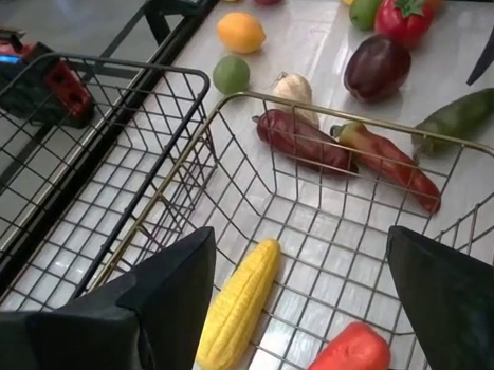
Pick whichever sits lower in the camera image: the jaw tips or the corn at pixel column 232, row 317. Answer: The corn at pixel column 232, row 317.
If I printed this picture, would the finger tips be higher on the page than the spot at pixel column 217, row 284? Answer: Yes.
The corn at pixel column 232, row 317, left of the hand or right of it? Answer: Left.
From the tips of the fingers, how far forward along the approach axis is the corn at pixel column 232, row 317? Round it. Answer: 13 cm.
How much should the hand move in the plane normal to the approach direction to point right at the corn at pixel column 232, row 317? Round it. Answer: Left: 4 cm, down: 15 cm.
